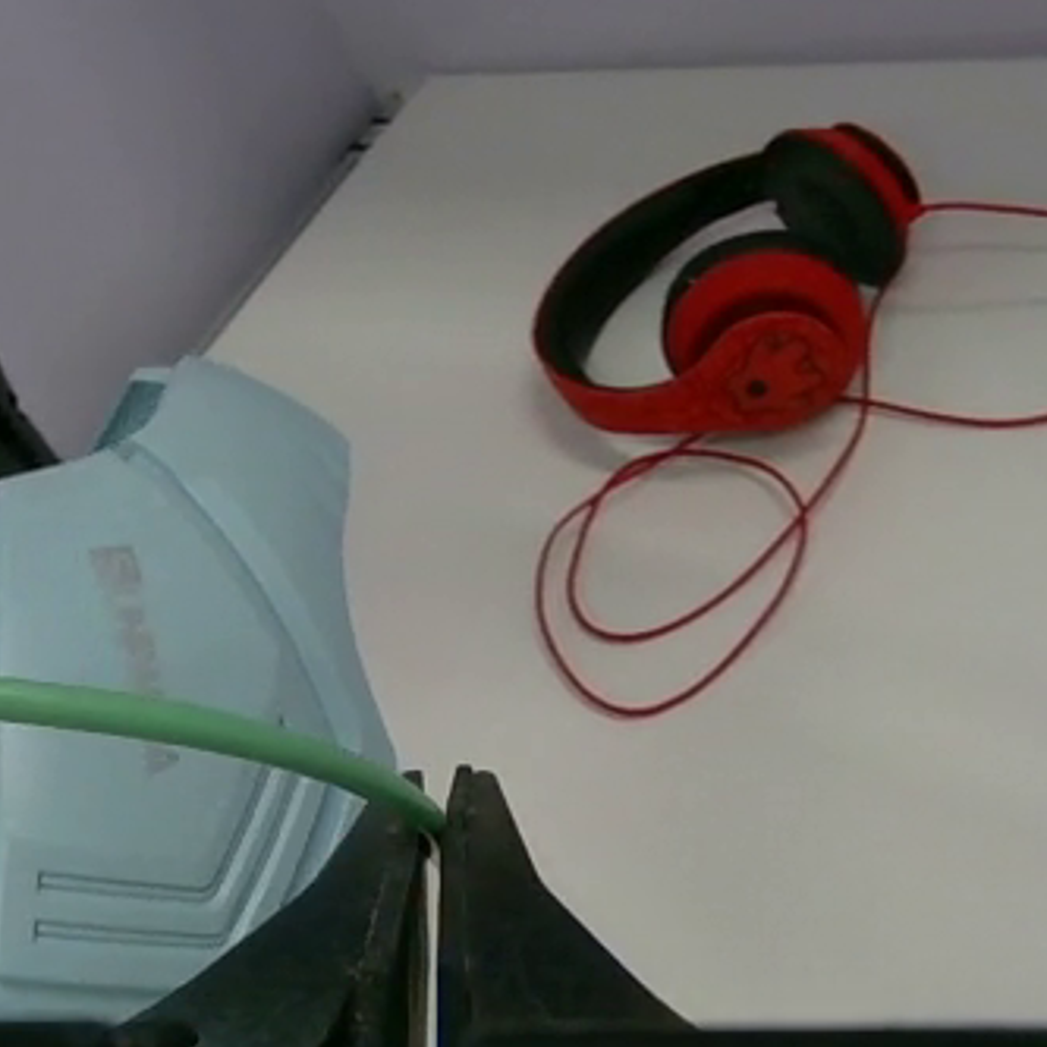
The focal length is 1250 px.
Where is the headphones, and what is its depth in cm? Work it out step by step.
Position in the image: (765, 309)
Opposite edges: (554, 385), (912, 223)
Apparent size = √((912 − 554)² + (385 − 223)²) = 393 px
Real size ≈ 17.5 cm
Depth = focal length × real size / apparent size = 1250 × 17.5 / 393 = 55.7 cm
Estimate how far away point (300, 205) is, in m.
0.946
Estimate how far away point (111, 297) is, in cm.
84.6
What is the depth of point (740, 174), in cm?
64.4
